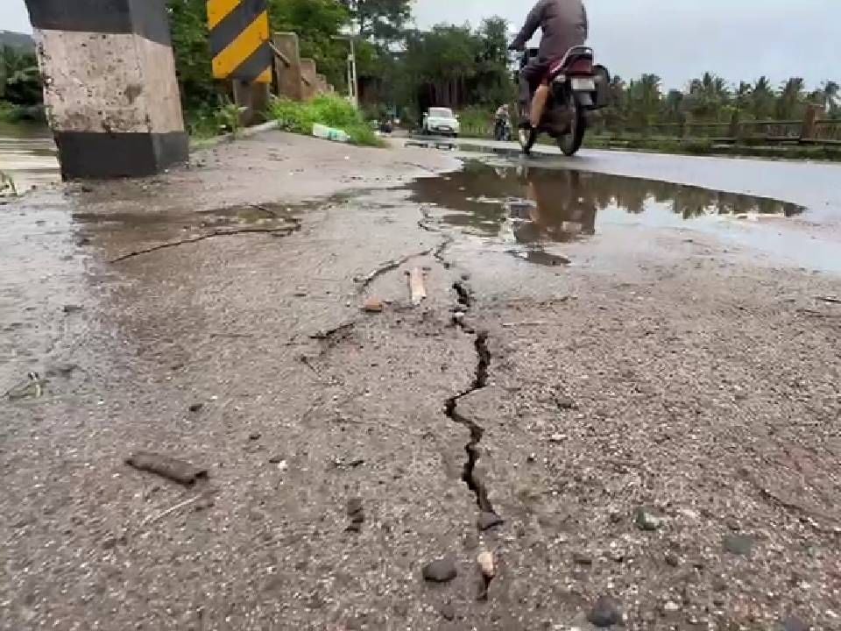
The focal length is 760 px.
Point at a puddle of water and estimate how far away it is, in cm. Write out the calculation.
Location: (574, 206)
Edge pixels: (413, 199), (802, 209)
Size in pixels = √((802 - 413)² + (209 - 199)²) = 389 px
Physical size ≈ 134.4 cm
Distance from the camera = focal length × physical size / size in pixels = 760 × 134.4 / 389 = 262.6 cm
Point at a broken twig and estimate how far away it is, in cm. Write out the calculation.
Location: (208, 236)
Edge pixels: (112, 260), (298, 224)
Size in pixels = √((298 - 112)² + (260 - 224)²) = 189 px
Physical size ≈ 46.8 cm
Distance from the camera = focal length × physical size / size in pixels = 760 × 46.8 / 189 = 188.2 cm
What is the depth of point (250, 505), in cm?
91.5
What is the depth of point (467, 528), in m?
0.902
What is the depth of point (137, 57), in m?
2.361
